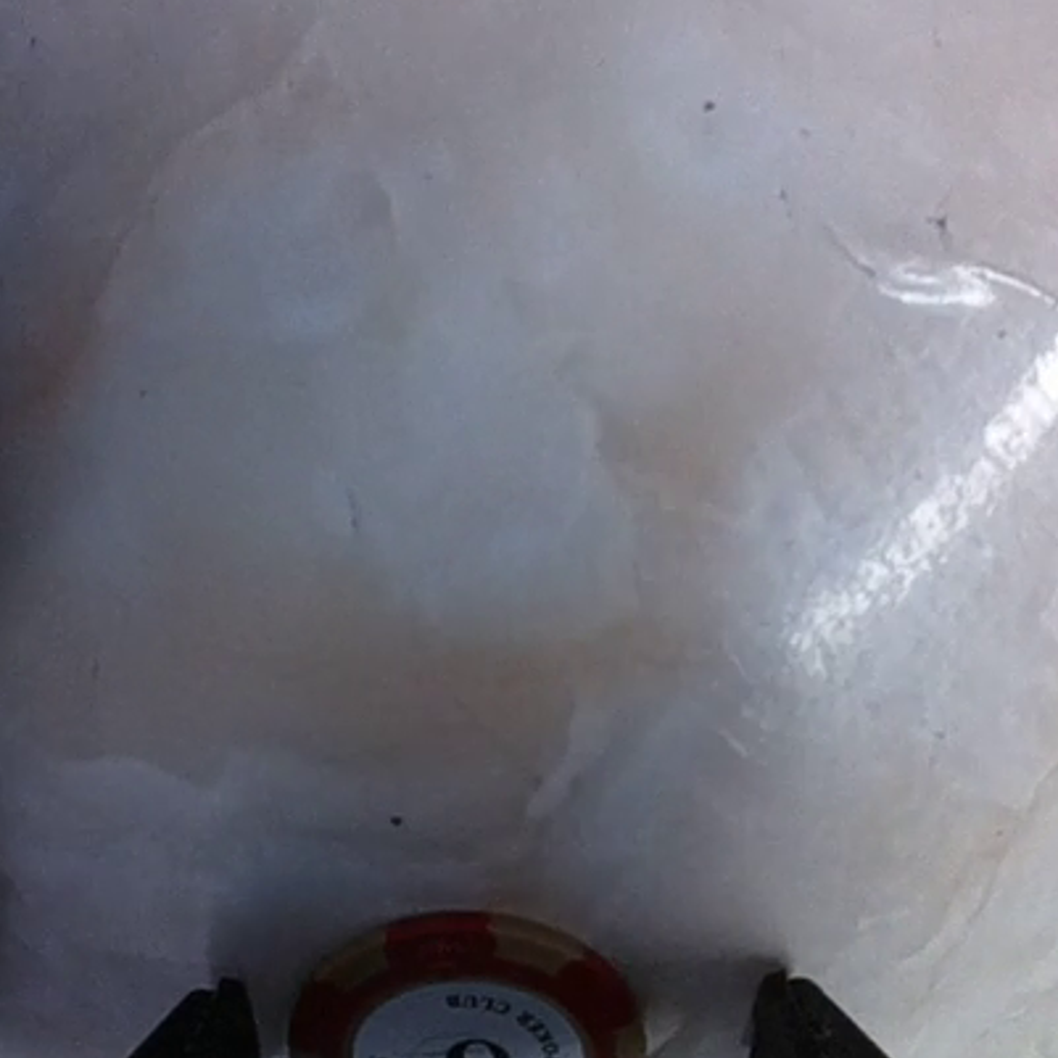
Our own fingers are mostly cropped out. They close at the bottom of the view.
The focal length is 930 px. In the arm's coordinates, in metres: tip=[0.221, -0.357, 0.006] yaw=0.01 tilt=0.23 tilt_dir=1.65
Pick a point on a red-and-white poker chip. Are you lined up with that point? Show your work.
Red-and-white poker chip: pixel (465, 1043)
Spot straight below the gripper: (499, 1032)
Gap right in the image ≈ -0.004 m
Gap up in the image ≈ -0.001 m
Image right, in the arm's axes = (cos(yaw), sin(yaw)) = (cos(0.01), sin(0.01)) = (1.000, 0.010)
Image up, in the arm's axes = (-sin(yaw), cos(yaw)) = (-0.010, 1.000)
Move = gap right * image right + gap up * image up = -0.004 * (1.000, 0.010) + (-0.001) * (-0.010, 1.000) = (-0.004, -0.001) m
New position = tip + move = (0.221, -0.357) + (-0.004, -0.001) = (0.217, -0.358) m
Distance to move = sqrt((-0.004)^2 + (-0.001)^2) = 0.004 m
Lined up (within 0.02 m)? 0.004 < 0.02, so yes
